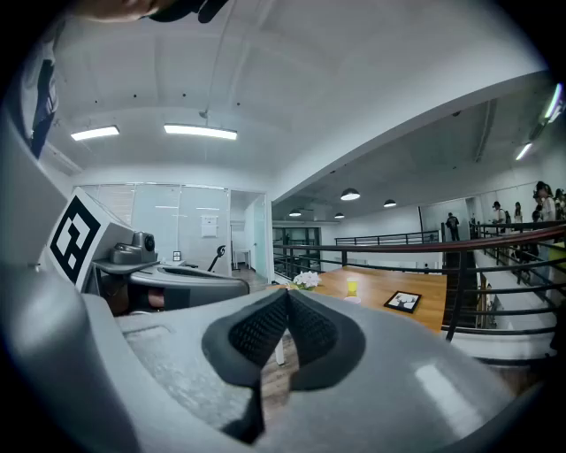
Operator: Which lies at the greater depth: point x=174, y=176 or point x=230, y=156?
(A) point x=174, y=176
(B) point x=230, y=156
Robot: (B)
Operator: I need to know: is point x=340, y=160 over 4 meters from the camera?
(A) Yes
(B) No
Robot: (B)
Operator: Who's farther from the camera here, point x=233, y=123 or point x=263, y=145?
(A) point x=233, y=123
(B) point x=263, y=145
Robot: (B)
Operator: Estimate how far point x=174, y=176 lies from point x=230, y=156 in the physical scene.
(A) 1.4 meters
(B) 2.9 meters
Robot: (A)
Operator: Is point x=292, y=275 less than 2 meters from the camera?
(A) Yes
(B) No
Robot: (B)
